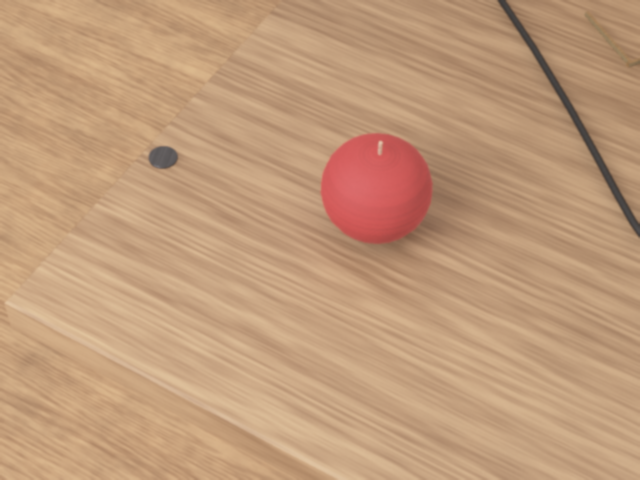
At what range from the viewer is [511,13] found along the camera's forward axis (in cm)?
101.3

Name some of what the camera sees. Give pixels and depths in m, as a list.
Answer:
- coin [163,157]: 0.913 m

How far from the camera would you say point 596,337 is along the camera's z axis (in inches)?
32.62

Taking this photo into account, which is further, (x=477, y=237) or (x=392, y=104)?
(x=392, y=104)

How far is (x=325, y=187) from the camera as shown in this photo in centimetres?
84.3

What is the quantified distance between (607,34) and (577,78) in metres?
0.05

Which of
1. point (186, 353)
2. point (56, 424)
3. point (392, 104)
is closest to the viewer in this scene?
point (186, 353)

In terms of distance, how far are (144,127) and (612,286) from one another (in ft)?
3.55

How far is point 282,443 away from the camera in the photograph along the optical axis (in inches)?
30.48

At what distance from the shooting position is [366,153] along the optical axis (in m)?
0.83

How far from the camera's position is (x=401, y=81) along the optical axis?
0.97 metres

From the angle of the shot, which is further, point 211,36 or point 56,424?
point 211,36

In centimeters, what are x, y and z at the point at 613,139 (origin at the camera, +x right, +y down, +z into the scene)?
(21.4, -7.3, 93.9)

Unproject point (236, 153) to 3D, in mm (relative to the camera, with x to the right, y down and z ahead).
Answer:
(-60, -62, 920)

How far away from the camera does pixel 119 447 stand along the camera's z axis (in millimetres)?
1504

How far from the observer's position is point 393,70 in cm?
97.8

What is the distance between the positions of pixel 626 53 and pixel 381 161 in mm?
277

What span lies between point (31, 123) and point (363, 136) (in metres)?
1.07
